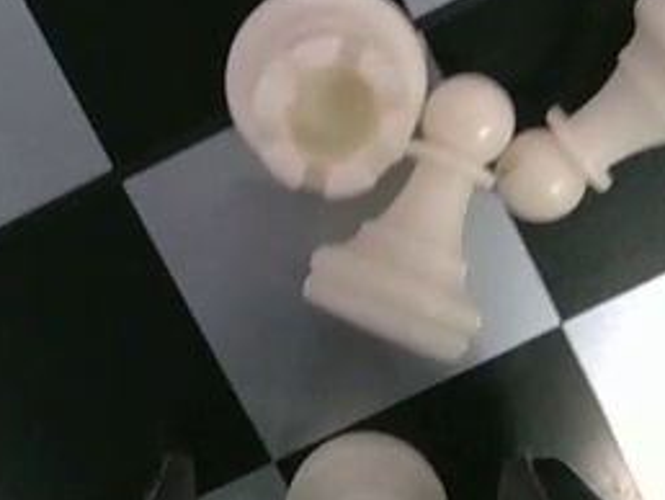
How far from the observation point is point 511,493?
97 millimetres

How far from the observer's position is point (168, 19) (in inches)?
3.64

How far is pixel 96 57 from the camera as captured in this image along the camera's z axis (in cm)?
9.3

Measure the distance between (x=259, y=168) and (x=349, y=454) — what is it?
2.9 cm

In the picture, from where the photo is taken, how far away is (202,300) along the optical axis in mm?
99

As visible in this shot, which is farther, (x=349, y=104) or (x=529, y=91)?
(x=529, y=91)

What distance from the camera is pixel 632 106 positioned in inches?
3.36

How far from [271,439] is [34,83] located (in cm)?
4.2

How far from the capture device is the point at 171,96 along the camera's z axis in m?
0.09

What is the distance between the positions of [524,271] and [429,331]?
0.02 meters

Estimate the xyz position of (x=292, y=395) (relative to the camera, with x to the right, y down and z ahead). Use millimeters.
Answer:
(-4, 14, 101)

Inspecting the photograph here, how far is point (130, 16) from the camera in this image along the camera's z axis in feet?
0.30

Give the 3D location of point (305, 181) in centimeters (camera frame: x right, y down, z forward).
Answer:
(-0.2, -0.5, 6.9)

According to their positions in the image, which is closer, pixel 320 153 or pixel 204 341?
pixel 320 153

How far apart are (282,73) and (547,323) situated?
0.04 meters

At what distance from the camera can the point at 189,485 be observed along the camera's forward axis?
10.1 cm

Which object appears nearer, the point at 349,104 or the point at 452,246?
the point at 349,104

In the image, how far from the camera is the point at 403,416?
0.10 m

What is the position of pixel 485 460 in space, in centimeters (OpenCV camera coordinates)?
(1.5, 2.1, 10.3)
